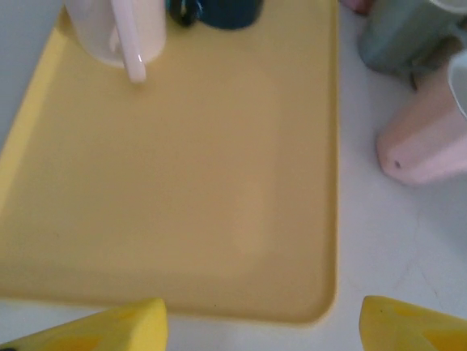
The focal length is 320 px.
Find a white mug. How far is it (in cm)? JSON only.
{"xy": [122, 32], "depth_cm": 23.7}
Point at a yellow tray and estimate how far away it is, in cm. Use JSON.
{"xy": [183, 188], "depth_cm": 26.9}
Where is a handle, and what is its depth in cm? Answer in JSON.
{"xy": [138, 65], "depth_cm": 25.5}
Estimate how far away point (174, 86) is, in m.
0.30
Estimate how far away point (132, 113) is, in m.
0.28
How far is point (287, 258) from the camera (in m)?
0.27
